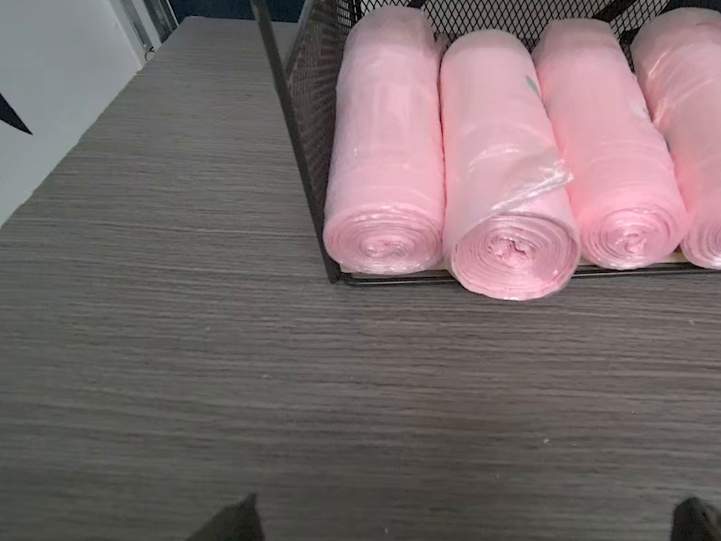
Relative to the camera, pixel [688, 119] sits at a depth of 178 mm.
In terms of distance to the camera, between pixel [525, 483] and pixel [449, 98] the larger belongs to pixel [449, 98].
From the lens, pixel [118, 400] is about 195 mm away.
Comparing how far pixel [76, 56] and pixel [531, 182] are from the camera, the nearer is pixel [531, 182].
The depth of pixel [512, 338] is 184 mm.
